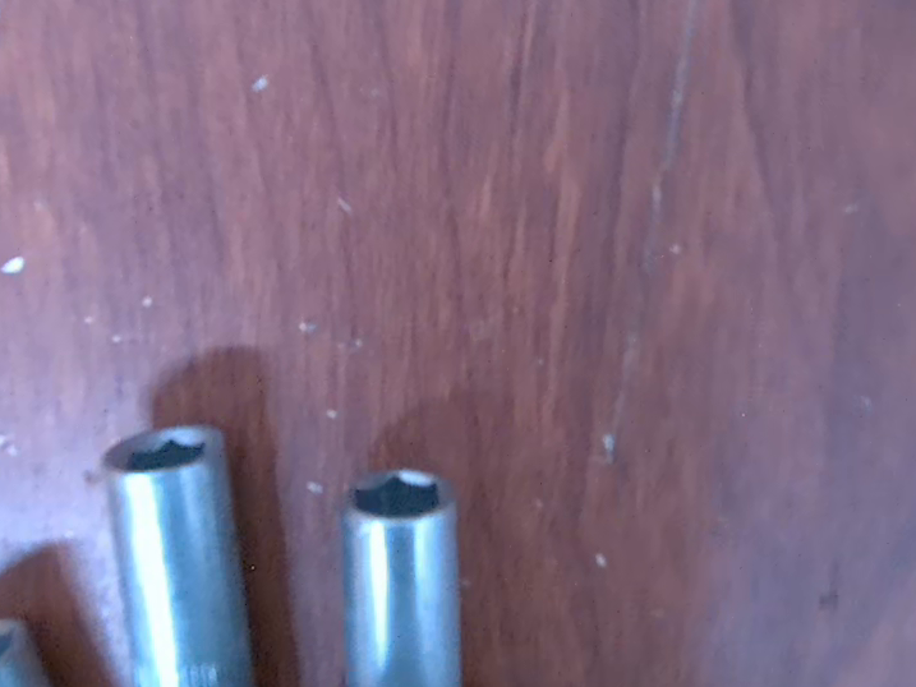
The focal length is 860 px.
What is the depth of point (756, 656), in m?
0.092
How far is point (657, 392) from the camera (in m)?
0.086
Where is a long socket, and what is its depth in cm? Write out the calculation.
Location: (167, 471)
Endpoints: (133, 678), (252, 663)
Size in the image = sqrt((252 - 133)**2 + (678 - 663)**2) = 120 px
True size ~ 1.1 cm
Depth = focal length * true size / size in the image = 860 * 1.1 / 120 = 7.9 cm
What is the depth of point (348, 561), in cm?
8.4
